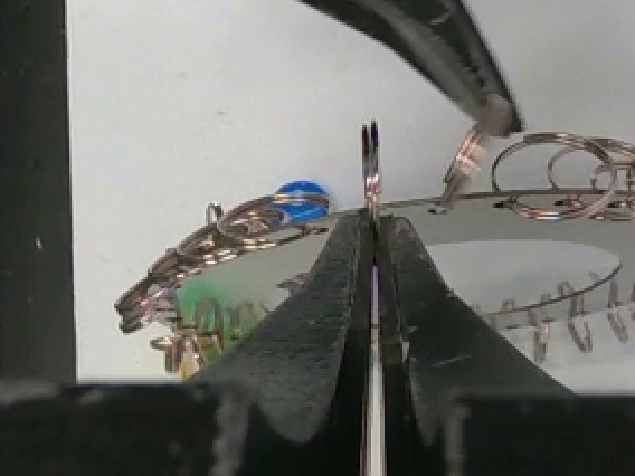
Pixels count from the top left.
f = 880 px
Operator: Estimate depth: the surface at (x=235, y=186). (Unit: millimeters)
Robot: It's about 320 millimeters away.
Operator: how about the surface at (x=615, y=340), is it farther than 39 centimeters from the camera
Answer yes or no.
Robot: no
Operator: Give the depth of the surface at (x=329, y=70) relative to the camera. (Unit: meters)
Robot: I'd estimate 0.328 meters.
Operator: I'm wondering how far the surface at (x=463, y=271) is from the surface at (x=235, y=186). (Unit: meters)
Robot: Roughly 0.087 meters in a straight line.
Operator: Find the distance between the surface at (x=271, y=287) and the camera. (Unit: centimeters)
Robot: Its depth is about 18.8 centimeters.
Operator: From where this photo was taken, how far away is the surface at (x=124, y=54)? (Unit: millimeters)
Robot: Close to 339 millimeters.
